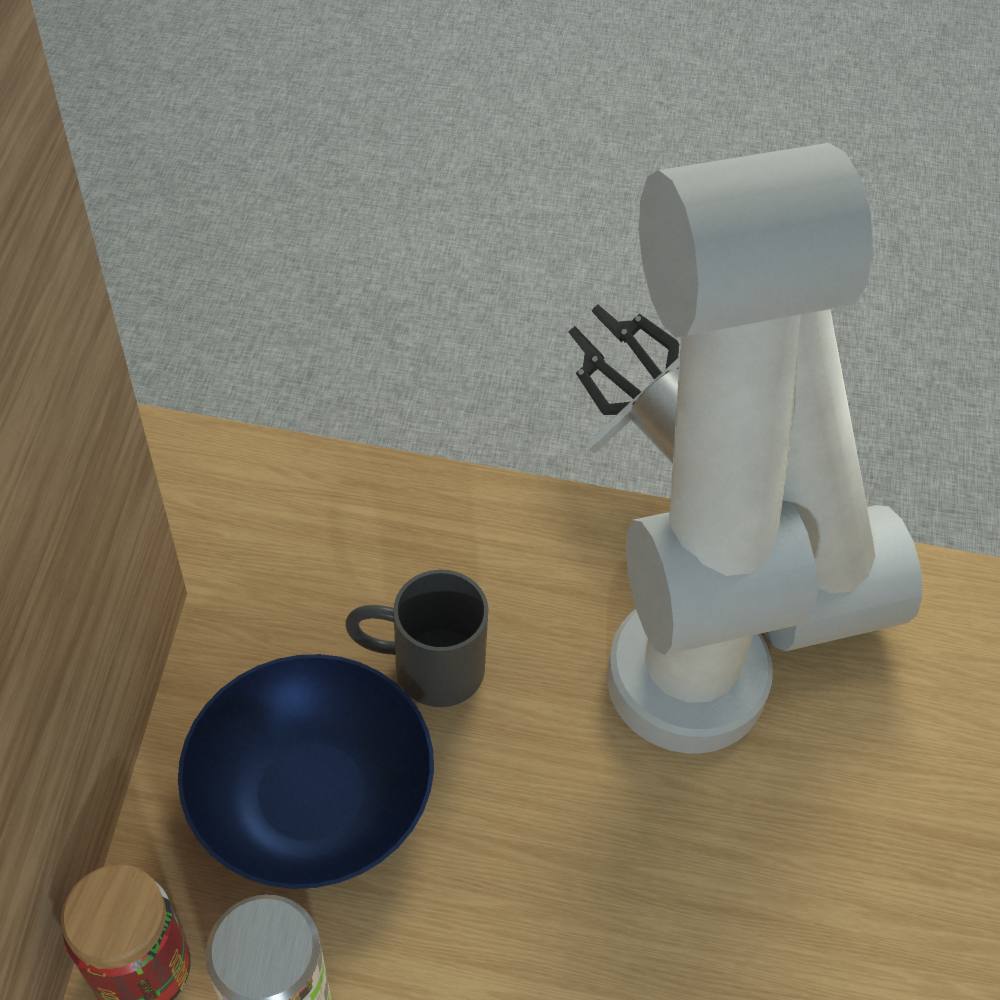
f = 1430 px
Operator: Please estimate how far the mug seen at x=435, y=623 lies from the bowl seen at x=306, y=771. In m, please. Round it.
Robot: 0.15 metres
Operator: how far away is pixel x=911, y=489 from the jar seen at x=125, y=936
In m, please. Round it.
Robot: 1.60 metres
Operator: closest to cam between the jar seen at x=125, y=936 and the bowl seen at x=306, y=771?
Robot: the jar
